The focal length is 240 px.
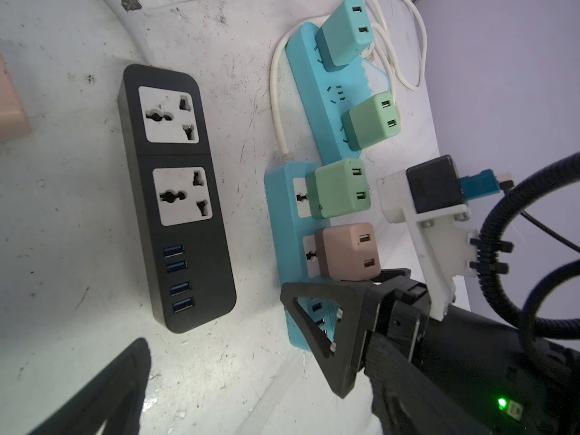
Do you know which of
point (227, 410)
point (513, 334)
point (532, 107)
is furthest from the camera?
point (532, 107)

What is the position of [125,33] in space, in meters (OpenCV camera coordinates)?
(-0.123, -0.128, 0.168)

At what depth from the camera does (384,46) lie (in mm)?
436

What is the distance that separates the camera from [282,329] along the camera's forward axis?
0.749 feet

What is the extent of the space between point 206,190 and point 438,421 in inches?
5.91

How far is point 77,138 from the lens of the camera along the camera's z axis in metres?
0.141

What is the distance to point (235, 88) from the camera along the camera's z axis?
0.228m

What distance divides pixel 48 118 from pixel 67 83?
0.026m

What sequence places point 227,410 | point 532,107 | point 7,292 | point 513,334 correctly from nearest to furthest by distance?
point 7,292 → point 513,334 → point 227,410 → point 532,107

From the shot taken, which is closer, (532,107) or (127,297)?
(127,297)

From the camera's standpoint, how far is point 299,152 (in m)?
0.275

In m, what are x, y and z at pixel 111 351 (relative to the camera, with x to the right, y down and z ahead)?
(-0.110, 0.077, 0.141)

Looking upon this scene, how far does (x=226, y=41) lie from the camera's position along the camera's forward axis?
0.227 metres

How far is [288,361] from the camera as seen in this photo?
0.748 feet

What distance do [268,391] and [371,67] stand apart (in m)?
0.344

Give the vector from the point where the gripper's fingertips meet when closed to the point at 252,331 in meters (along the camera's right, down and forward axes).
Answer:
(-0.021, 0.041, 0.113)

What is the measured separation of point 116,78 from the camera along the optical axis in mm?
160

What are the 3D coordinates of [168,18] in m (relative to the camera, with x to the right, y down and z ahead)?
(-0.102, -0.155, 0.191)

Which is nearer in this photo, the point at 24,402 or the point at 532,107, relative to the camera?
the point at 24,402

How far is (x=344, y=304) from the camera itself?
0.162 meters

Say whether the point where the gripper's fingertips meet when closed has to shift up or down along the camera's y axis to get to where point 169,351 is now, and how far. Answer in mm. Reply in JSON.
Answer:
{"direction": "down", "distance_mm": 37}

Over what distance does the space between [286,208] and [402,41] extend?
1.582ft

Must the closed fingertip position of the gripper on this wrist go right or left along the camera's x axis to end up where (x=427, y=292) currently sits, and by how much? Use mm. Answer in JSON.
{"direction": "right", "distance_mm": 101}

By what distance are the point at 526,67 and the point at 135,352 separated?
72.0cm

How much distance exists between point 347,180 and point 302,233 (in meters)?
0.057

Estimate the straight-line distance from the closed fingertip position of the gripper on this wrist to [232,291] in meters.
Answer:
0.078

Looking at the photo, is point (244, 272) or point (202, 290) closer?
point (202, 290)
